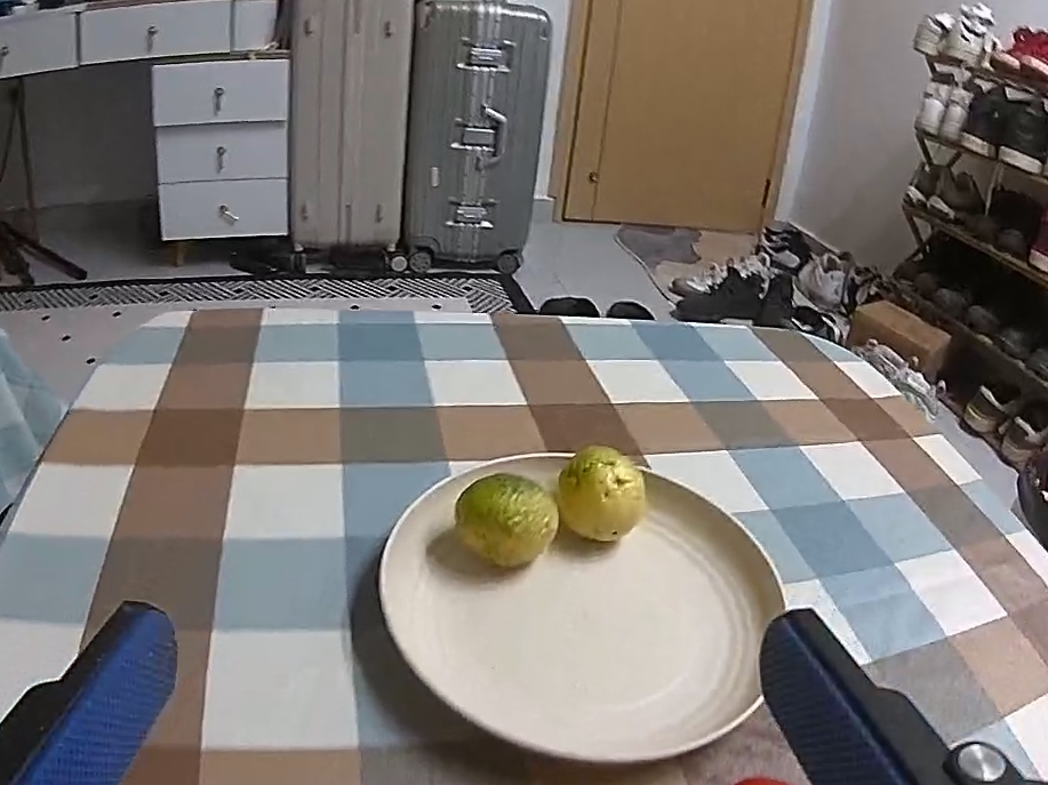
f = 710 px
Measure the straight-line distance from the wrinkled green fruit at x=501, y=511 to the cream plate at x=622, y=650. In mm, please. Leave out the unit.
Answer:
89
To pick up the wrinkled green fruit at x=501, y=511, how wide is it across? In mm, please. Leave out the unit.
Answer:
49
